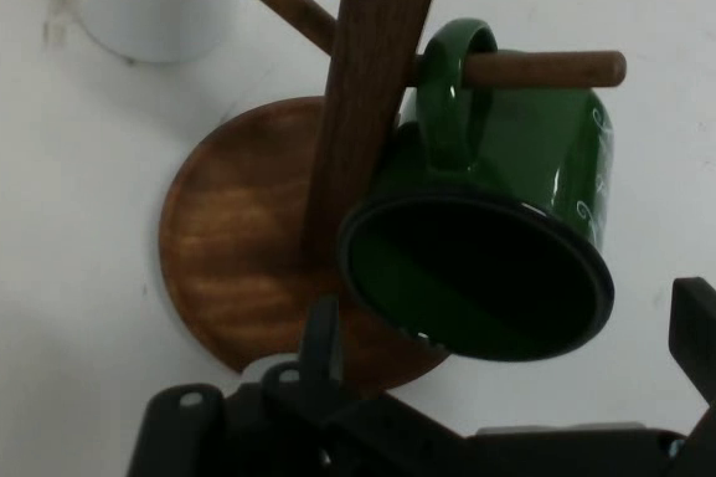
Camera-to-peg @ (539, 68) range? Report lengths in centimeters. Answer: 20.2 cm
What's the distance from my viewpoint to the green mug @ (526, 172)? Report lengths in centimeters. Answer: 22.1 cm
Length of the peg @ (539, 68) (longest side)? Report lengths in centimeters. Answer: 4.3 cm
